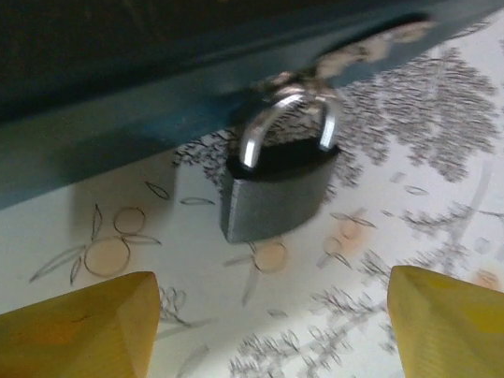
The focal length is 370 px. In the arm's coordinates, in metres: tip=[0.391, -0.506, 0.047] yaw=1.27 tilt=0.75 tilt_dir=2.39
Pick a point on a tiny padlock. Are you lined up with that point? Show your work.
Tiny padlock: pixel (275, 185)
Where the gripper would land if lowered vertically: (248, 278)
Error right in the picture ≈ -0.002 m
Error up in the picture ≈ 0.024 m
Picture right, in the arm's axes = (cos(yaw), sin(yaw)) = (cos(1.27), sin(1.27)) = (0.296, 0.955)
Picture up, in the arm's axes = (-sin(yaw), cos(yaw)) = (-0.955, 0.296)
Move = error right · picture right + error up · picture up = -0.002 · (0.296, 0.955) + 0.024 · (-0.955, 0.296) = (-0.024, 0.005) m
New position = tip + move = (0.391, -0.506) + (-0.024, 0.005) = (0.367, -0.501) m
Length of the move = √((-0.024)² + 0.005²) = 0.025 m
Lined up (within 0.02 m)? 0.025 ≥ 0.02, so no
